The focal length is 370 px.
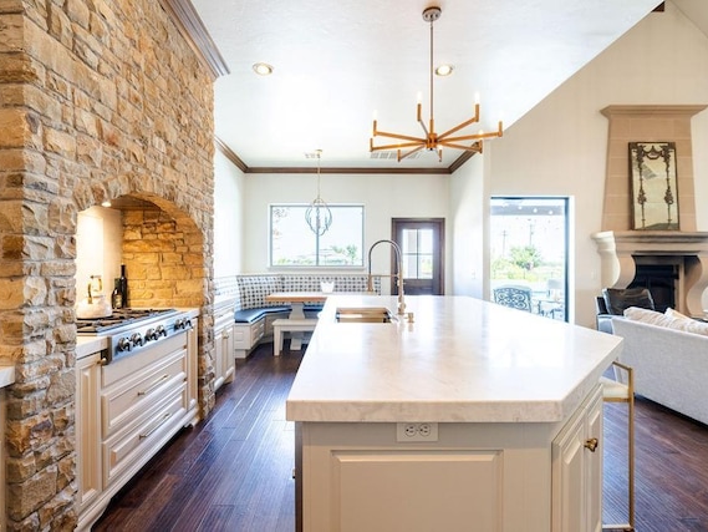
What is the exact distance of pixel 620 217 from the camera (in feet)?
19.6

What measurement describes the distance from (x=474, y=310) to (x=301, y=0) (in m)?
2.38

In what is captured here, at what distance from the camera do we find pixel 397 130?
481 centimetres

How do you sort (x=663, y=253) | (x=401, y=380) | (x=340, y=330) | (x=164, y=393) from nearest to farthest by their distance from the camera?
(x=401, y=380), (x=340, y=330), (x=164, y=393), (x=663, y=253)

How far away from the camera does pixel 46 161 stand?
4.75 feet

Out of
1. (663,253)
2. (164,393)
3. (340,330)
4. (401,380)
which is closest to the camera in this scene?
(401,380)

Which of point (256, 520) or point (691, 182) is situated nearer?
point (256, 520)

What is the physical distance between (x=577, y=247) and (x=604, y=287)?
73cm

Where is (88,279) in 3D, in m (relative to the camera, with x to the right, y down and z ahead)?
(-1.84, 0.10, 2.51)

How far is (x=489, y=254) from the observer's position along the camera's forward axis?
206 inches

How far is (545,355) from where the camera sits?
4.44 ft

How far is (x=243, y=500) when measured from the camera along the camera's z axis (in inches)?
78.8

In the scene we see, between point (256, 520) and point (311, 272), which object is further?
point (311, 272)

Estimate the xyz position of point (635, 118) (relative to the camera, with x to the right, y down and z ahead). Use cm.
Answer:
(442, -231, 600)

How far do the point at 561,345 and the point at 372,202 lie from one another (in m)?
5.54

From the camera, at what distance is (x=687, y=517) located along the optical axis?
1923 mm

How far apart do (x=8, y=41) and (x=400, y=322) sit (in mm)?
2050

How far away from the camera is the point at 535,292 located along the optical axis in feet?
21.2

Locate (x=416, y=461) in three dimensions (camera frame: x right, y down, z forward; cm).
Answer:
(16, 51, 98)

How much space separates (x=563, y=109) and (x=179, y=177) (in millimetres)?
5974

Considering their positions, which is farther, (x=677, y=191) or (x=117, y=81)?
(x=677, y=191)

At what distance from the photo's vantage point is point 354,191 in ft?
22.3

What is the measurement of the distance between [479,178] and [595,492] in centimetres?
456
